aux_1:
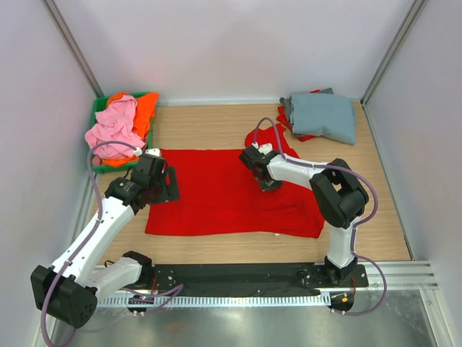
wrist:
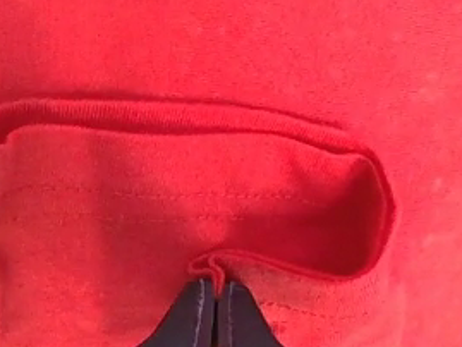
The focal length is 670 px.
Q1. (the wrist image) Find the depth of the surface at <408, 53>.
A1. 145 millimetres

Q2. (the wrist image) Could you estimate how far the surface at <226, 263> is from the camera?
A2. 144 millimetres

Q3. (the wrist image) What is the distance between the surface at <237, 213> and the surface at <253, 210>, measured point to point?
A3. 3 millimetres

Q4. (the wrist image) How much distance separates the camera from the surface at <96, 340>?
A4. 144 millimetres

